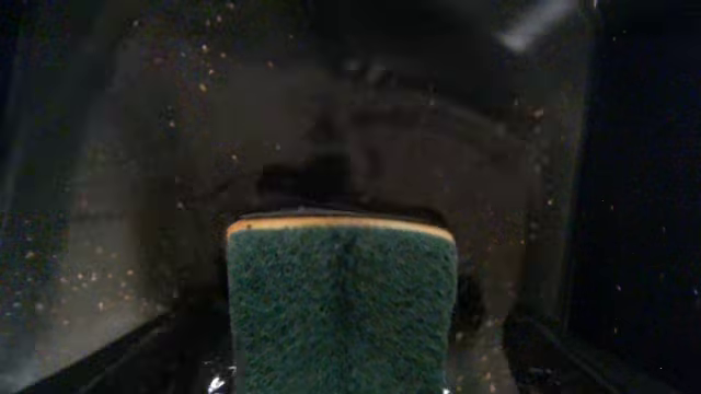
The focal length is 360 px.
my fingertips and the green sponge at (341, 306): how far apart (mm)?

It's 6 mm.

